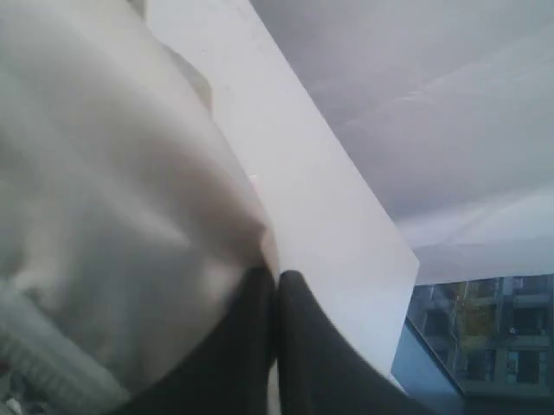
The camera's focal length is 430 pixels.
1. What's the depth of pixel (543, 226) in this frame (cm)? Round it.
Approx. 68 centimeters
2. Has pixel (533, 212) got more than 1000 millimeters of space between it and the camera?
No
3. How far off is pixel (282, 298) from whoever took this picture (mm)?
Approx. 98 millimeters
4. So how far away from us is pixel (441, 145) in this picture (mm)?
Approx. 692 millimeters
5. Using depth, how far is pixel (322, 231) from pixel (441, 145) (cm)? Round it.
Approx. 27 centimeters
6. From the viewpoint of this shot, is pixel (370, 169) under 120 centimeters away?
Yes
